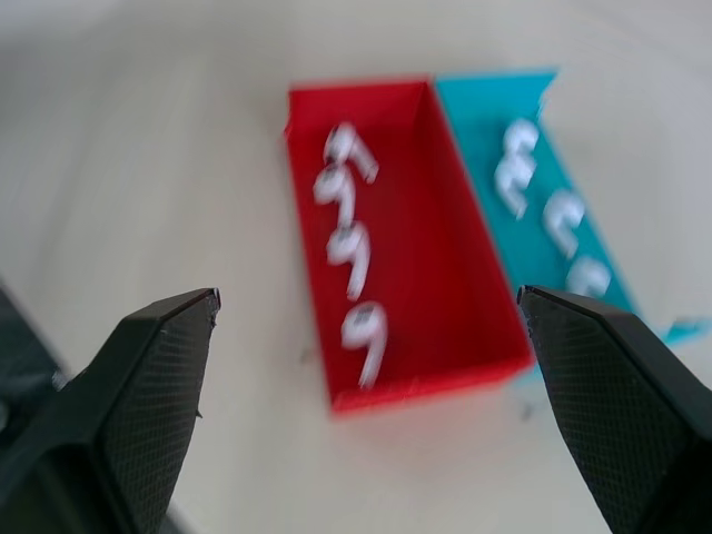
Estimate the camera's range to the earbuds seen at column 354, row 245.
1) 0.785 meters
2) 0.209 meters
3) 0.405 meters
2
Estimate the camera's range to pixel column 661, row 349.
1) 0.067 meters
2) 0.101 meters
3) 0.044 meters
1
Estimate the camera's range to pixel column 584, row 210.
1) 0.240 meters
2) 0.130 meters
1
Estimate the camera's range to pixel column 606, row 405.
1) 0.197 meters
2) 0.139 meters
3) 0.099 meters
4) 0.070 meters
4
Estimate the camera's range to pixel column 106, row 393.
1) 0.156 meters
2) 0.095 meters
3) 0.255 meters
4) 0.058 meters
4
Estimate the camera's range to pixel column 609, row 455.
1) 0.069 meters
2) 0.036 meters
3) 0.252 meters
4) 0.132 meters
1
